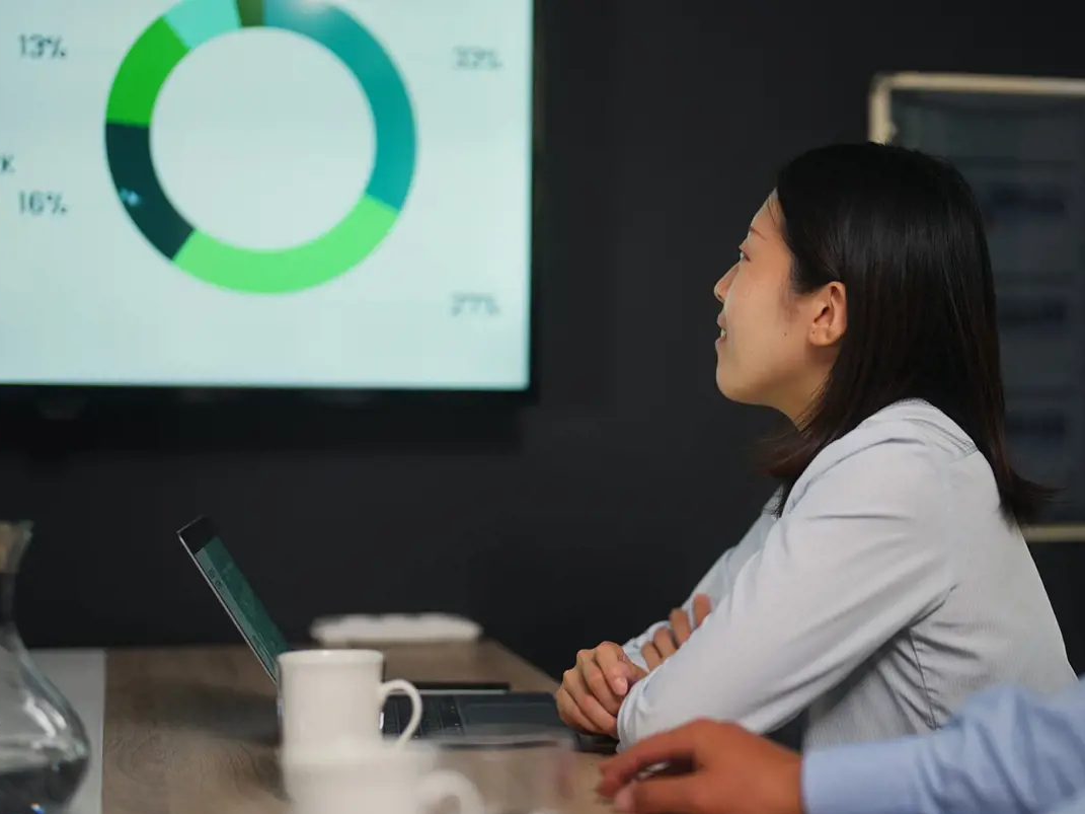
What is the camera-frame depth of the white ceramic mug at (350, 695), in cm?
136.1
